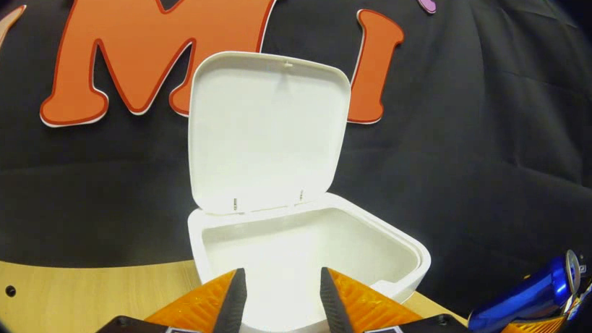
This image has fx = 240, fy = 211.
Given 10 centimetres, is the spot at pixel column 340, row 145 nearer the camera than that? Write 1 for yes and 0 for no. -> 0
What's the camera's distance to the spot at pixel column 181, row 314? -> 7.4 centimetres
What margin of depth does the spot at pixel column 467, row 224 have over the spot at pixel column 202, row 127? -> 25.2 centimetres
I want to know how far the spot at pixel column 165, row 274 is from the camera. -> 41.7 centimetres
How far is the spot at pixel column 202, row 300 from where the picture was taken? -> 9.1 centimetres
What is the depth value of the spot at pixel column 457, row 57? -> 48.9 centimetres
